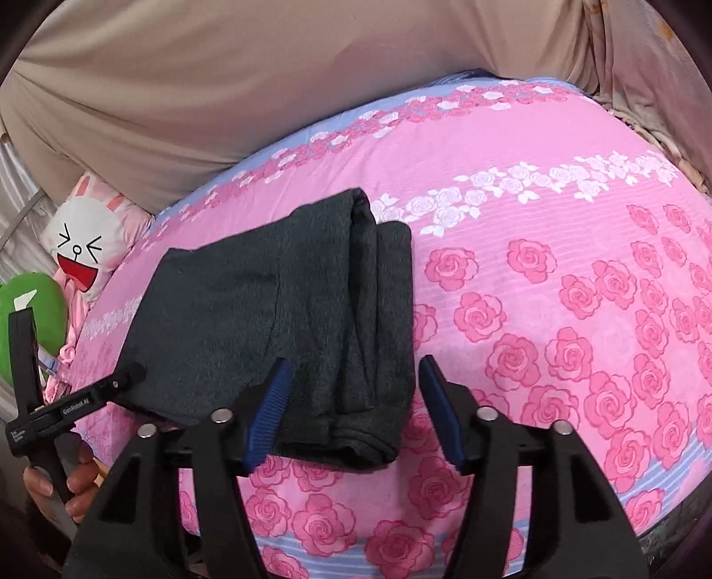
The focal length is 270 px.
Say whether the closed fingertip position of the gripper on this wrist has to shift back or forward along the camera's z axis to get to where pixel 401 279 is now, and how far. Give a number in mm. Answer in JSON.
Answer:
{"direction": "forward", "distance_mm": 40}

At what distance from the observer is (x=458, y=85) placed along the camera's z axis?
38.1 centimetres

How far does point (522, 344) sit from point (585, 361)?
0.040m

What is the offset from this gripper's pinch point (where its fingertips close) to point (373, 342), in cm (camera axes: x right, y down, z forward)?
(0.8, -0.8, 1.7)

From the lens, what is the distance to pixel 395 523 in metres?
0.093

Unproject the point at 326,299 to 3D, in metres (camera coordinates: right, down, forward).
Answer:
(-0.016, 0.005, 0.152)

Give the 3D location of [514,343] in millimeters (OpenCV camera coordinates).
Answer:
(85, 28, 127)

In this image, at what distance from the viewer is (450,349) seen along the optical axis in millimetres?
141

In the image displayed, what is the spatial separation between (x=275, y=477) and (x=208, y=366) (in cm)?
9.1

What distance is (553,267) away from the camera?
14.0 centimetres

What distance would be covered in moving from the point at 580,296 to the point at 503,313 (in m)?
0.054

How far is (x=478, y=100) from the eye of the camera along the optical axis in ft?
1.081

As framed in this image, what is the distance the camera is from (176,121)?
40.6 cm

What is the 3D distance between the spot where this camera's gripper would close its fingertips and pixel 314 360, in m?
0.023

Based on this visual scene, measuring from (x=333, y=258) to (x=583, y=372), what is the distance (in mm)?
155

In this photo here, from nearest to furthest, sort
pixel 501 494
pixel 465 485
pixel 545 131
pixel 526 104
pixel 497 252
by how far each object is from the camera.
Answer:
pixel 501 494 → pixel 465 485 → pixel 497 252 → pixel 545 131 → pixel 526 104

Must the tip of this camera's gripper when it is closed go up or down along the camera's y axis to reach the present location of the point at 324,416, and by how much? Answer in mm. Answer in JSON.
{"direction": "down", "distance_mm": 23}

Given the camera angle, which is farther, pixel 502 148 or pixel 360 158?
pixel 360 158

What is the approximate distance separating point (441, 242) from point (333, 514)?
0.610 ft

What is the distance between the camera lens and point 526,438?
2.51 inches

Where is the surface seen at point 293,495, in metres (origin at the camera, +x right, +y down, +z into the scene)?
(-0.034, 0.112, 0.117)

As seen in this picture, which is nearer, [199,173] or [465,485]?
[465,485]

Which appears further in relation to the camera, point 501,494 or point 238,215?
point 238,215

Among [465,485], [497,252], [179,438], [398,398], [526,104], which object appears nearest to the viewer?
[179,438]

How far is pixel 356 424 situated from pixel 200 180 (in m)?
0.733

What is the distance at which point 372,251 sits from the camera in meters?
0.169

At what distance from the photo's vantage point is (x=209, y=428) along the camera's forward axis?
6.6 centimetres
